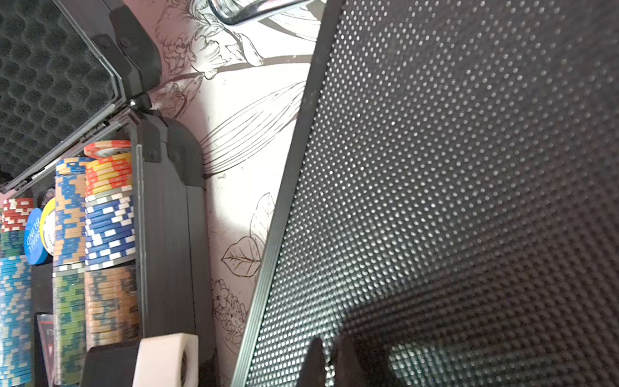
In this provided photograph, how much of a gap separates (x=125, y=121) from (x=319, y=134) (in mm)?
176

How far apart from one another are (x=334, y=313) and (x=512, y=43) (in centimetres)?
8.7

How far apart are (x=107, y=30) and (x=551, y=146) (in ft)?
0.799

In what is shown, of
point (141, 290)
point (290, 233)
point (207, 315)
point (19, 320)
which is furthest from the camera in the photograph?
point (19, 320)

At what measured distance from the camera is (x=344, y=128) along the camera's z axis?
9.8cm

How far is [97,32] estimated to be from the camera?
0.642 ft

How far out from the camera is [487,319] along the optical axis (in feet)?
0.244

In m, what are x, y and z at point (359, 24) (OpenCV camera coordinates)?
(0.016, -0.050, 0.094)

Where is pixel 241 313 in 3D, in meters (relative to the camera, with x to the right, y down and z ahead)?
(-0.046, 0.077, 0.217)

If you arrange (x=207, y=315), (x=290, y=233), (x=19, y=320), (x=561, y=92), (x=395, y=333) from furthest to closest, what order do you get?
1. (x=19, y=320)
2. (x=207, y=315)
3. (x=290, y=233)
4. (x=395, y=333)
5. (x=561, y=92)

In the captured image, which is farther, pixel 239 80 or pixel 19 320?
pixel 19 320

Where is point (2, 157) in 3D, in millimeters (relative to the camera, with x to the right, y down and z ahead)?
(-362, -40, 385)

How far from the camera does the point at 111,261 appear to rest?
20.0cm

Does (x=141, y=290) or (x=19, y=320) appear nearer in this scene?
(x=141, y=290)

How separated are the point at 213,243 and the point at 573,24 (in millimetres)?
229

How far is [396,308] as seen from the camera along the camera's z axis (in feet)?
0.289

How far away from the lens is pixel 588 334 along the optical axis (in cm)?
6.3

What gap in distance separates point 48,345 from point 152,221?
19.8 centimetres

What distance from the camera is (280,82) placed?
20.2 centimetres

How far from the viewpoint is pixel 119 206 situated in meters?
0.205

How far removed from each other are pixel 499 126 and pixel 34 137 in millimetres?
414

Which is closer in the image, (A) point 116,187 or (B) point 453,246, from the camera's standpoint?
(B) point 453,246

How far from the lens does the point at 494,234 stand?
7.3 cm
